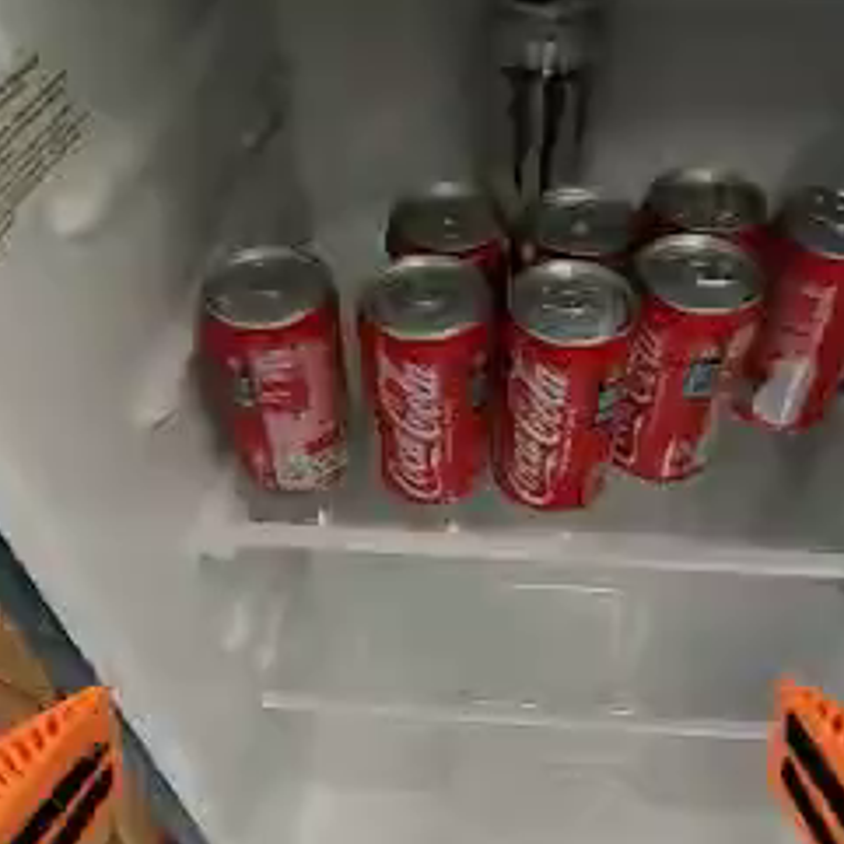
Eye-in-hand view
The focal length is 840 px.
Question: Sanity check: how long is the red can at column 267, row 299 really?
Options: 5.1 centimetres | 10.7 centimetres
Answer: 10.7 centimetres

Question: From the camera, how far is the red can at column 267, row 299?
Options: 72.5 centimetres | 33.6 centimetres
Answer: 33.6 centimetres

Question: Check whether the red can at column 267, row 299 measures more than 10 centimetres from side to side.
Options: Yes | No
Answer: No

